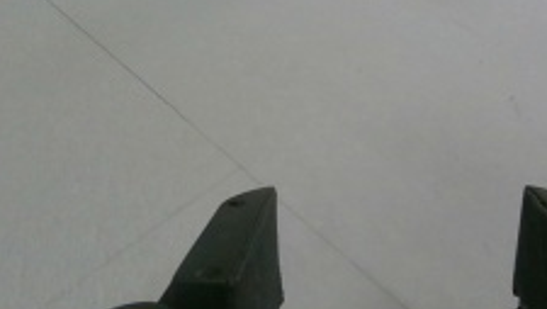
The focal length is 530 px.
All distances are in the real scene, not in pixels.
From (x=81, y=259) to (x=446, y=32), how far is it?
0.16 meters

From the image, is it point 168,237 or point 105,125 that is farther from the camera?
point 105,125

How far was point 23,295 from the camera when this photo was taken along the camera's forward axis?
15.4cm

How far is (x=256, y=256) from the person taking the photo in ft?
0.28

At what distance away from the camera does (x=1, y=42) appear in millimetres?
234

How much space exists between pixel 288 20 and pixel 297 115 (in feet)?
0.18

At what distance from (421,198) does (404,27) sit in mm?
86

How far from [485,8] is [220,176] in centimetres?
13.4

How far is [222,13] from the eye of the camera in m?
0.23

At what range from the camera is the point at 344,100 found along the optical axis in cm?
19.0

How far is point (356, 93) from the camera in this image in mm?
192

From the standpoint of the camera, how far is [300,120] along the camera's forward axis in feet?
0.61

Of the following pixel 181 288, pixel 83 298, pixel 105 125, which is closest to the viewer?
pixel 181 288

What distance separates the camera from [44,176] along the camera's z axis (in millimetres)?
183

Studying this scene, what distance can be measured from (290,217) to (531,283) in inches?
3.29

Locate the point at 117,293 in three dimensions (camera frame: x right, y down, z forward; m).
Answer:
(-0.042, 0.038, 0.151)

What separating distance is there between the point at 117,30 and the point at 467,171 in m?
0.15

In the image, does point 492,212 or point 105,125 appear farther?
point 105,125

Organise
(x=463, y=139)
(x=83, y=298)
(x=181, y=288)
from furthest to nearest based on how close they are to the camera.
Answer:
(x=463, y=139)
(x=83, y=298)
(x=181, y=288)

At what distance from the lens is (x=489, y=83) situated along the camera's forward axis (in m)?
0.19

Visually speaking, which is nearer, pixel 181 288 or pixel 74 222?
pixel 181 288

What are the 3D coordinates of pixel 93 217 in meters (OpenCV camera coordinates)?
(-0.054, 0.020, 0.169)

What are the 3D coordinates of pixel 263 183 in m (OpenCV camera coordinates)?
(-0.002, 0.009, 0.170)
